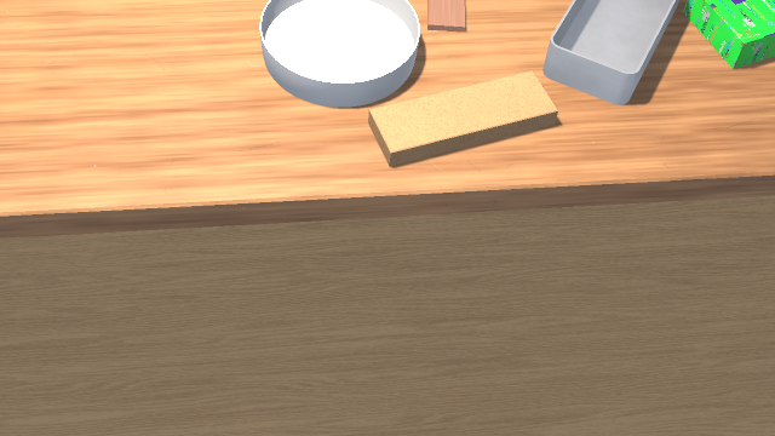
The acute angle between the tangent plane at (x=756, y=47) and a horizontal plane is 90 deg.
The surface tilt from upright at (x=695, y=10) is 0 deg.
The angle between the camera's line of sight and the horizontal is 53 deg.
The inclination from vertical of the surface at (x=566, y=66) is 0 deg.
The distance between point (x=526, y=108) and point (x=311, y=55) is 7 inches.
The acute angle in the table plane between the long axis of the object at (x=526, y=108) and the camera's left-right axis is 21 deg.
